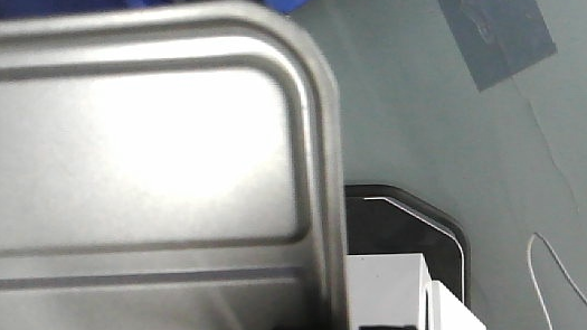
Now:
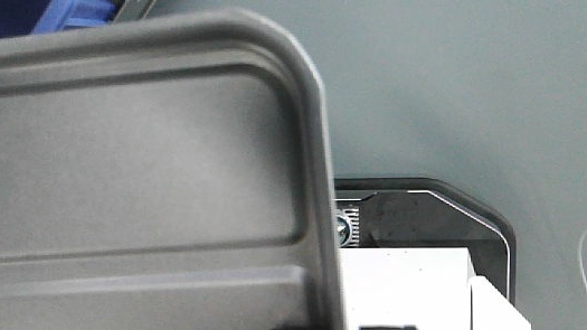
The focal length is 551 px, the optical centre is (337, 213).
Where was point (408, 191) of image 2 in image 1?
[365, 198]
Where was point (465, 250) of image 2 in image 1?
[421, 255]
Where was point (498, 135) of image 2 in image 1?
[454, 141]
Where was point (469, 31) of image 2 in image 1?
[424, 39]
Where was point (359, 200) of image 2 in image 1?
hidden
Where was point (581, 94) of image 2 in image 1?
[534, 100]
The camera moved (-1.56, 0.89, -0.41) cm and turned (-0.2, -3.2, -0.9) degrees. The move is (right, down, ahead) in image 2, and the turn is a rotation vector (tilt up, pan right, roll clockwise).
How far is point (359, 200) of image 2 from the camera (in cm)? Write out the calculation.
Same point in image 1: hidden, so can't triangulate
Depth by eye ≈ 101.4 cm
